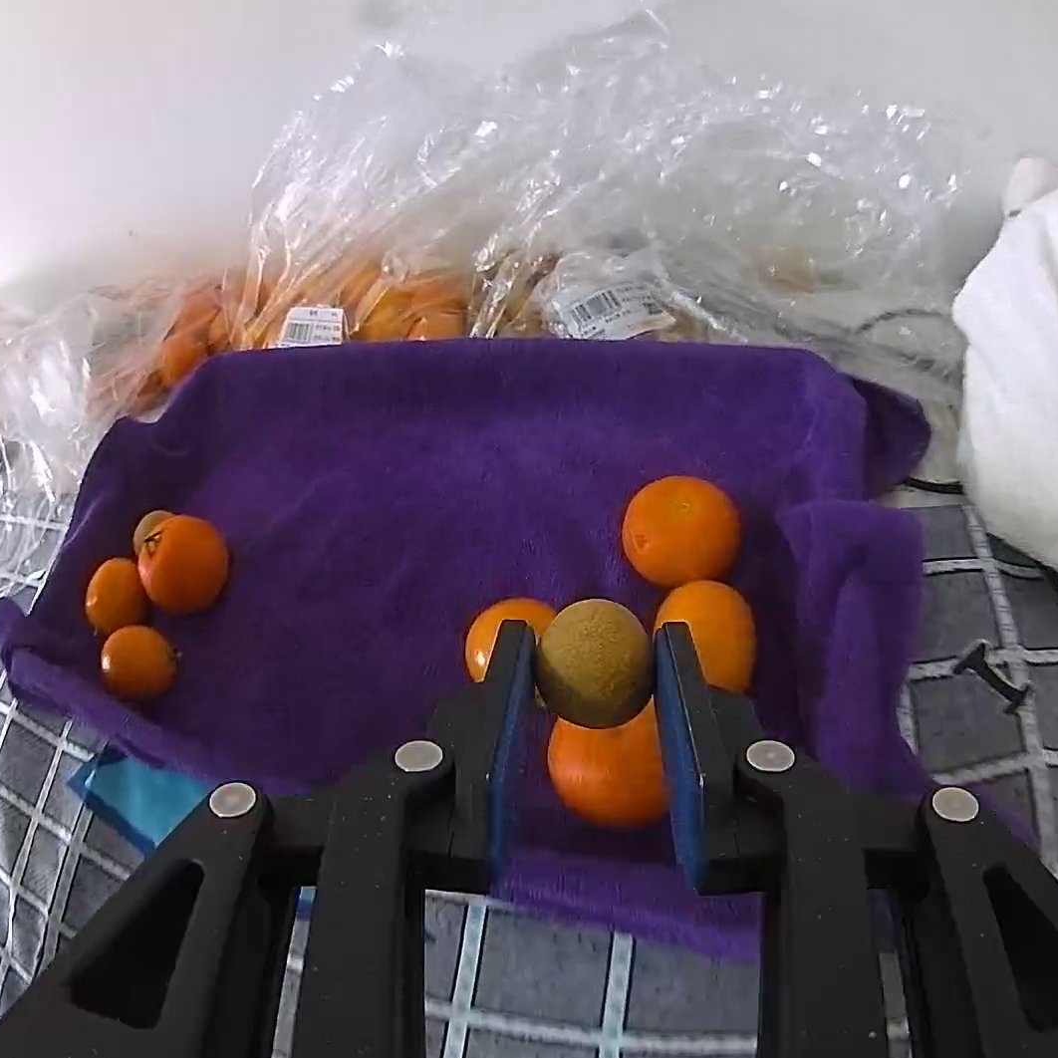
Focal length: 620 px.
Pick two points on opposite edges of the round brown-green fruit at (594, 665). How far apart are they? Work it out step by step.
True size ≈ 2.5 cm
Edge pixels: (594, 599), (594, 728)
Size in the image = 728 − 599 = 129 px
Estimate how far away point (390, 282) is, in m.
0.322
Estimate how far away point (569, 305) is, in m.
0.285
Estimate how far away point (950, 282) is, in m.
0.287
